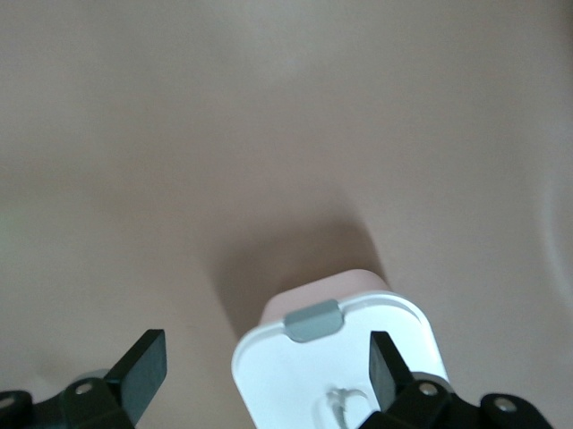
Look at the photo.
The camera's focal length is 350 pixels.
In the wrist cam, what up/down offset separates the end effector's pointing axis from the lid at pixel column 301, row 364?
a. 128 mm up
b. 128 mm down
b
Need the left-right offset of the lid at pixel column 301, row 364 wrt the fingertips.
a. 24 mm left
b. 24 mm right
b
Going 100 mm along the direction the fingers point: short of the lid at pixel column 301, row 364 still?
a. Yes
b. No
a
